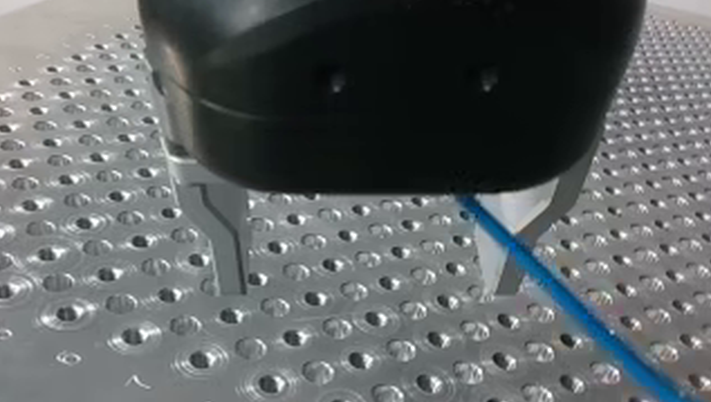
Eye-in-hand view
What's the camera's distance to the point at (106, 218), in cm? That's 22.5 cm.
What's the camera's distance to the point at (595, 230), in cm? That's 28.6 cm.
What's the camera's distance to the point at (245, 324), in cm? That's 19.5 cm.
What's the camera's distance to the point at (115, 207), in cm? That's 23.2 cm.
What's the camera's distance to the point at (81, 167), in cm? That's 24.9 cm.
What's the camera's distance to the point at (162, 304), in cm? That's 19.5 cm.
